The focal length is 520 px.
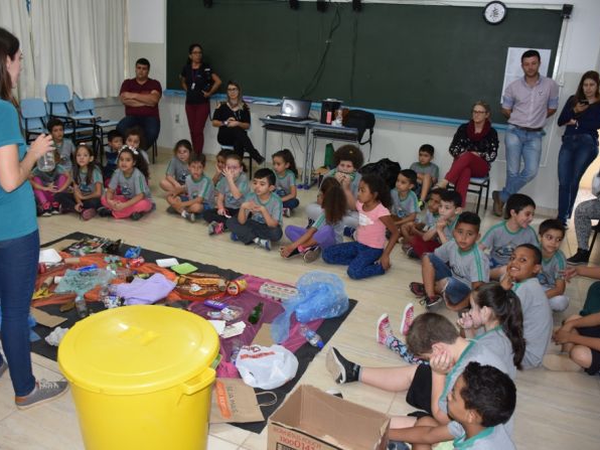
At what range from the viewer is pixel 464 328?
8.57 ft

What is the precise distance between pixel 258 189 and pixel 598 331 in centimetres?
266

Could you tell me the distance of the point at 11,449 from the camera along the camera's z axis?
208 centimetres

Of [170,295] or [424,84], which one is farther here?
[424,84]

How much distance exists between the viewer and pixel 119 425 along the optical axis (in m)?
1.58

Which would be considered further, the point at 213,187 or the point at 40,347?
the point at 213,187

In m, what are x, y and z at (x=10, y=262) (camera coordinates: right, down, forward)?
(-1.13, 0.15, 2.00)

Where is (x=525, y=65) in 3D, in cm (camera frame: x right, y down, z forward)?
(234, -166, 544)

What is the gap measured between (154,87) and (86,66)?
107 centimetres

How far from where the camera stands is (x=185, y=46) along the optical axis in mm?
7595

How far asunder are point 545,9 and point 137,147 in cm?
475

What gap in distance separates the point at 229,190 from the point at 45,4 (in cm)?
388

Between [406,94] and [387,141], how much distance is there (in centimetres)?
63

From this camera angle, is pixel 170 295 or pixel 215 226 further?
pixel 215 226

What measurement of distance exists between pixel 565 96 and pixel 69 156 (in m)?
5.41

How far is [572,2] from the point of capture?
5.60 meters

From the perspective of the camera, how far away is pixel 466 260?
3.52 m

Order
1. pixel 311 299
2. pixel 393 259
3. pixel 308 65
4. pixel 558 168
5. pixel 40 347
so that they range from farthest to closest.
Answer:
pixel 308 65 → pixel 558 168 → pixel 393 259 → pixel 311 299 → pixel 40 347

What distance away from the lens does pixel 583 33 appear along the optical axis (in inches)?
221

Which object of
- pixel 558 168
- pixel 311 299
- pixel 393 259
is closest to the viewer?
pixel 311 299

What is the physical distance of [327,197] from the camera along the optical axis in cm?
424

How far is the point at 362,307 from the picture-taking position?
11.5 ft

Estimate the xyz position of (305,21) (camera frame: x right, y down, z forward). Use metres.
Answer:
(0.07, -2.66, 6.78)
